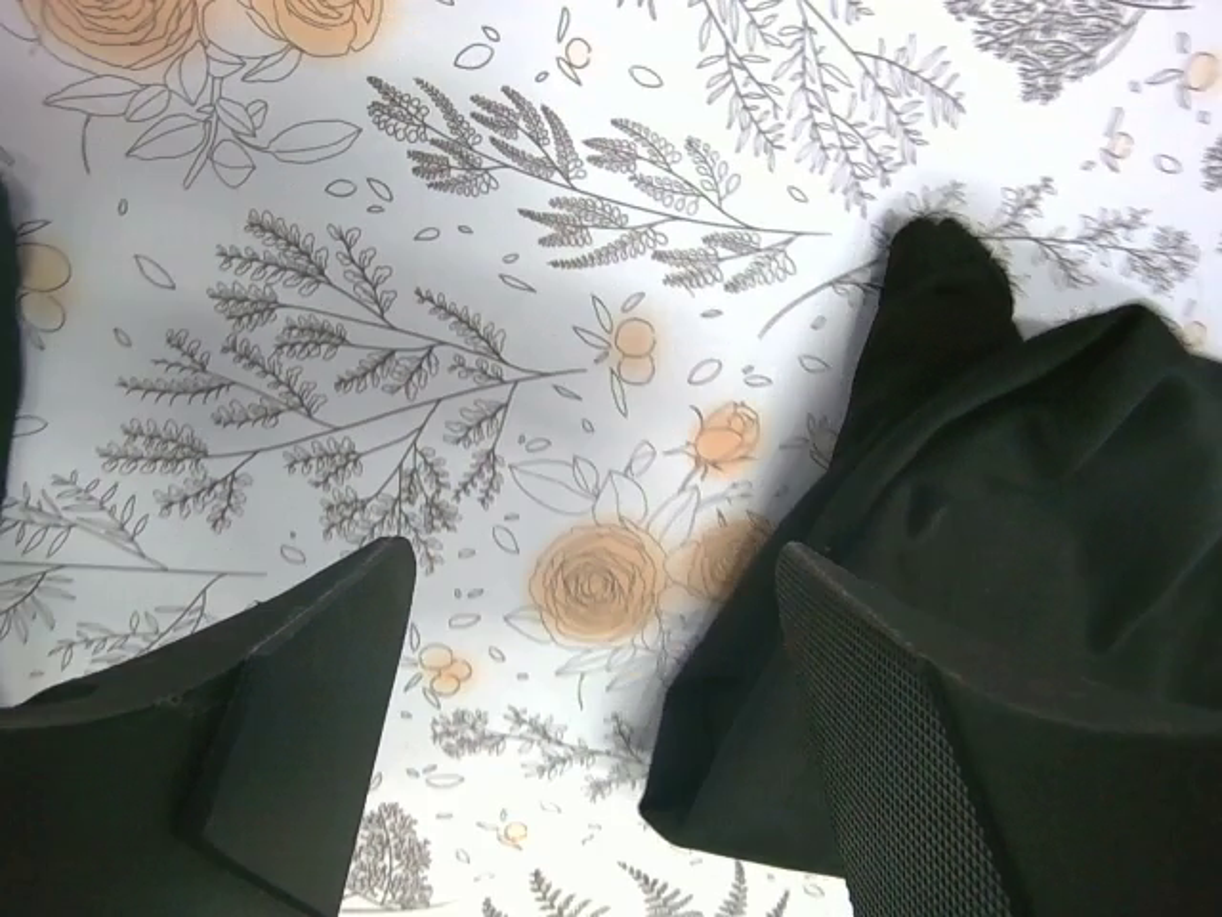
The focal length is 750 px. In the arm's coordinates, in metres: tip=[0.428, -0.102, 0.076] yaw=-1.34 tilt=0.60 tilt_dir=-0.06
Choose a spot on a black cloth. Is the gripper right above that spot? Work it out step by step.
Black cloth: at (1020, 486)
Going straight down, the gripper lands at: (551, 469)
Error right in the image ≈ 0.132 m
Error up in the image ≈ -0.007 m
Image right, in the arm's axes = (cos(yaw), sin(yaw)) = (cos(-1.34), sin(-1.34)) = (0.229, -0.973)
Image up, in the arm's axes = (-sin(yaw), cos(yaw)) = (0.973, 0.229)
Move = error right * image right + error up * image up = 0.132 * (0.229, -0.973) + (-0.007) * (0.973, 0.229) = (0.023, -0.130) m
New position = tip + move = (0.428, -0.102) + (0.023, -0.130) = (0.451, -0.232) m
Distance to move = sqrt(0.023^2 + (-0.130)^2) = 0.132 m
Lined up (within 0.02 m)? 0.132 >= 0.02, so no
